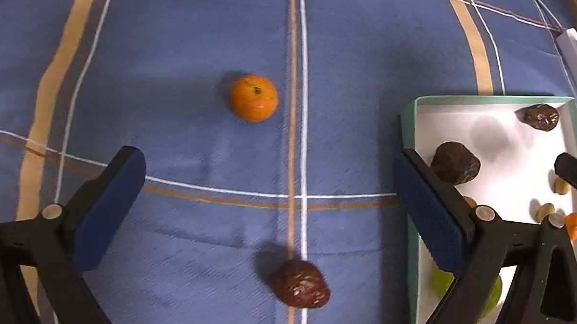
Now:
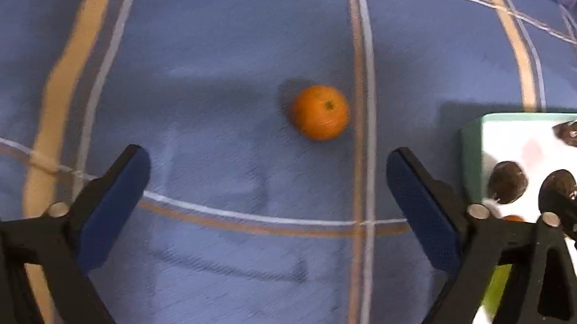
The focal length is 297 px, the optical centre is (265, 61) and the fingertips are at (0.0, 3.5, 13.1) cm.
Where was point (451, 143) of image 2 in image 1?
[391, 127]
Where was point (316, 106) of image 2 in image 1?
[245, 92]
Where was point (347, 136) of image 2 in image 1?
[280, 119]
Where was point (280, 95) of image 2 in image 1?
[221, 85]
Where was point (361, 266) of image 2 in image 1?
[295, 236]
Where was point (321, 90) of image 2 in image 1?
[252, 78]
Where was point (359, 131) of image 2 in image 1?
[293, 115]
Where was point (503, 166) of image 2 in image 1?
[446, 146]
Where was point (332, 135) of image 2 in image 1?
[261, 117]
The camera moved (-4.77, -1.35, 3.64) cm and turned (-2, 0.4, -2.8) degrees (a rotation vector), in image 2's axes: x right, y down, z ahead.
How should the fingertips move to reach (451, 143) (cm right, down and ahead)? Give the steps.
Same point in image 1: (391, 127)
Lens distortion: too large to triangulate
Depth ~ 19.5 cm
Right of the camera ~ 14.7 cm
Down from the camera ~ 6.5 cm
Offset = (right, down, depth) - fingertips = (14.7, 6.5, 19.5) - (0.0, 3.5, 13.1) = (14.7, 3.0, 6.4) cm
Between the fingers? no
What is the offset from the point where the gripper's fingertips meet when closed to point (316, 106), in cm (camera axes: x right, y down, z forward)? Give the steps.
Same point in image 1: (245, 92)
Lens distortion: small
With the camera's turn undone = (245, 92) rotated by (2, -0.4, 2.8) degrees = (242, 81)
Parallax in x = 242 - 316 = -74 px
Pixels from centre = 242 - 265 = -23 px
Depth = (focal length * move right - pixels from centre * move ahead) / parallax = (297 * (-4.77) - (-23) * 3.64) / (-74) = (-1416.69 - (-83.72)) / (-74) = -1332.97 / (-74) = 18.0 cm
Right of the camera = (x - centre x) * depth / focal length = (316 - 265) * 18.0 / 297 = 3.1 cm
Down from the camera = (y - centre y) * depth / focal length = (106 - 61) * 18.0 / 297 = 2.7 cm
Offset = (right, down, depth) - fingertips = (3.1, 2.7, 18.0) - (0.0, 3.5, 13.1) = (3.1, -0.8, 4.9) cm
Between the fingers? no
